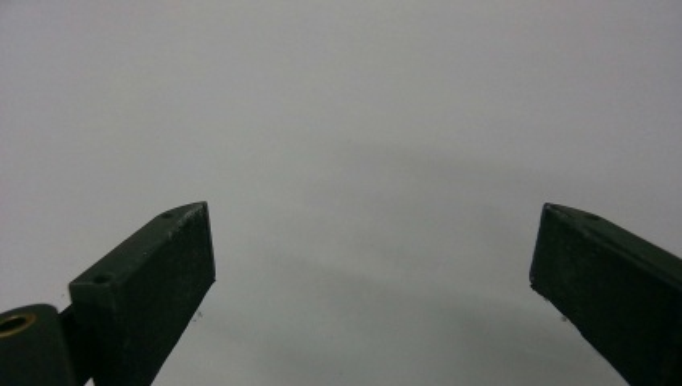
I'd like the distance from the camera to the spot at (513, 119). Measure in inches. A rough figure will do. 7 in
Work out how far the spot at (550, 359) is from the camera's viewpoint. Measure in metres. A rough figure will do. 0.11 m
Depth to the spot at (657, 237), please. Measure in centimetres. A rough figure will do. 13 cm
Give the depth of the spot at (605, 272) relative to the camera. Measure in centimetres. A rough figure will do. 7 cm
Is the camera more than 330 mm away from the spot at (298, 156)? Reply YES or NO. NO
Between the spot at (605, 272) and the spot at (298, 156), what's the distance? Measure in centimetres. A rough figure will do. 13 cm
